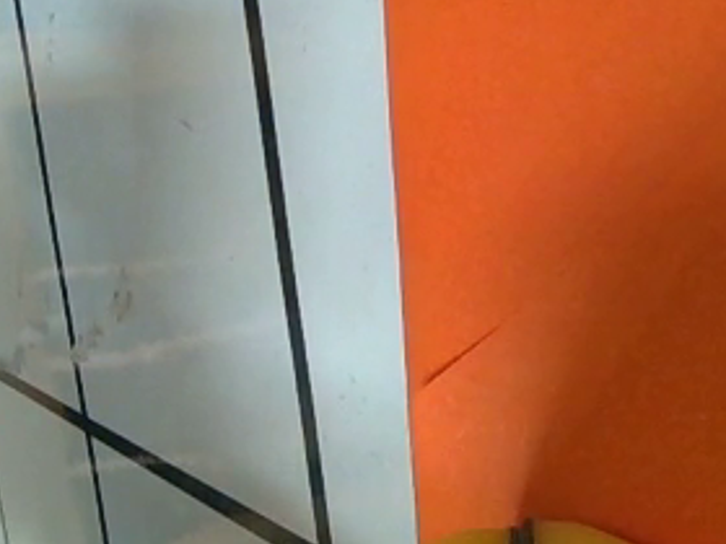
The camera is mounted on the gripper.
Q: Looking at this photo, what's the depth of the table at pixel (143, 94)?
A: ~16.2 centimeters
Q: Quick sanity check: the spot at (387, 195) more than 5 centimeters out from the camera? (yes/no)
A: Yes
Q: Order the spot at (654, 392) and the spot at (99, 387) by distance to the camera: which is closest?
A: The spot at (654, 392)
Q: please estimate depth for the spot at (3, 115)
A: ~23.3 centimeters
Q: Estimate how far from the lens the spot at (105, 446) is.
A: ~21.6 centimeters
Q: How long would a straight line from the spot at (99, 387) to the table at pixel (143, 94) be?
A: ~7.1 centimeters
